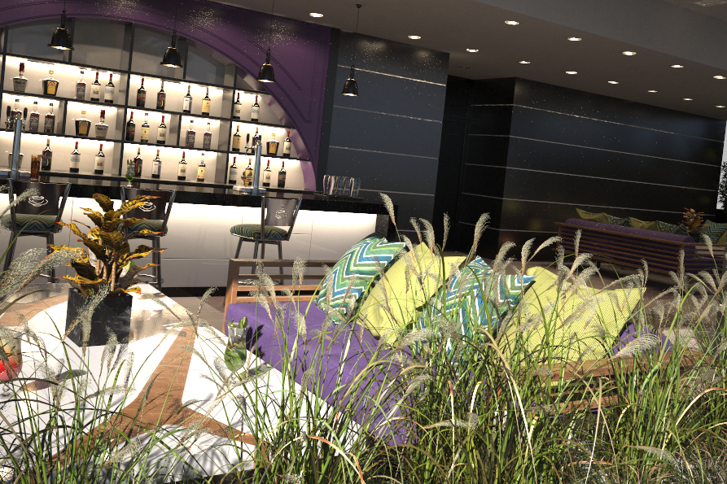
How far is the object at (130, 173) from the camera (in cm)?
565.8
